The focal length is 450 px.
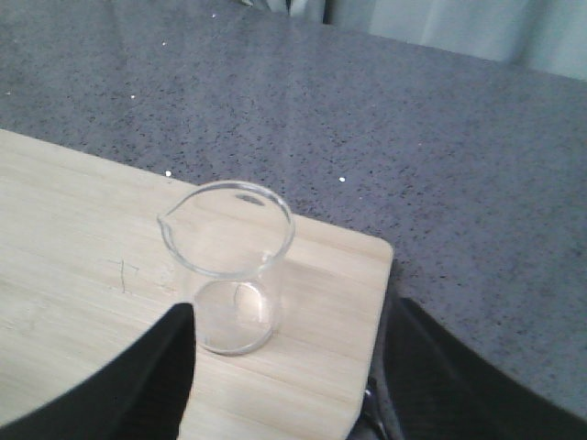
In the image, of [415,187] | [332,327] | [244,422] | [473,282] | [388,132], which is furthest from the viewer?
[388,132]

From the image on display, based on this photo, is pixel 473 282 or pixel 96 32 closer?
pixel 473 282

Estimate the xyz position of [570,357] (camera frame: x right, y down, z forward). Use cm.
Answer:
(13.9, 7.5, 23.0)

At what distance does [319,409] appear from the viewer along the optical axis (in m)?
0.181

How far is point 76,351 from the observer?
0.623ft

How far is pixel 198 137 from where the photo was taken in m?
0.339

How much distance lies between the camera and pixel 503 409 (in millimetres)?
68

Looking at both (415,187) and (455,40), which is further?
(455,40)

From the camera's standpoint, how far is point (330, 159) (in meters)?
0.333

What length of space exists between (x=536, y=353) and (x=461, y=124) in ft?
0.703

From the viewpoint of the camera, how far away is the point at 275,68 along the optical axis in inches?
16.89

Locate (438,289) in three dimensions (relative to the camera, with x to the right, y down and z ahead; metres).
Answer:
(0.080, 0.045, 0.254)

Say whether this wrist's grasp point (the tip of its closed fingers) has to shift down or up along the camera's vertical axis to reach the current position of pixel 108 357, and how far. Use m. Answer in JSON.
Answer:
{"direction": "down", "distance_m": 0.030}

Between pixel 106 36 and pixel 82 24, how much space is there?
0.037 metres

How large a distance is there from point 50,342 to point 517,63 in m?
0.500

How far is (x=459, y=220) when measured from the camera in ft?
0.975

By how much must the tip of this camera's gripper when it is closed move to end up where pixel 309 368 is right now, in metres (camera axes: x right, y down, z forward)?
(0.005, 0.036, 0.076)

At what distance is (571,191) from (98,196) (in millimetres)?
321

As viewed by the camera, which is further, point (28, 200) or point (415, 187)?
point (415, 187)

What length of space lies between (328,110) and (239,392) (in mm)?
260

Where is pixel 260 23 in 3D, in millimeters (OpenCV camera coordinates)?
(-40, -207, 500)

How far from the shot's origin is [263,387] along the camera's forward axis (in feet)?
0.609

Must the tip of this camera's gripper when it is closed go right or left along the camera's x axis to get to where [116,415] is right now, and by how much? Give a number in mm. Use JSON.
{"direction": "left", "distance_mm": 27}

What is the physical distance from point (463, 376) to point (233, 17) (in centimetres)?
50.0

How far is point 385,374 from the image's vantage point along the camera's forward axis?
0.122 metres

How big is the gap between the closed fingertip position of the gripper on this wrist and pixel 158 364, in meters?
0.043

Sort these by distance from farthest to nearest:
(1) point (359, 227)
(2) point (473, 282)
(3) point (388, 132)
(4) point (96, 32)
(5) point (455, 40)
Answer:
1. (5) point (455, 40)
2. (4) point (96, 32)
3. (3) point (388, 132)
4. (1) point (359, 227)
5. (2) point (473, 282)
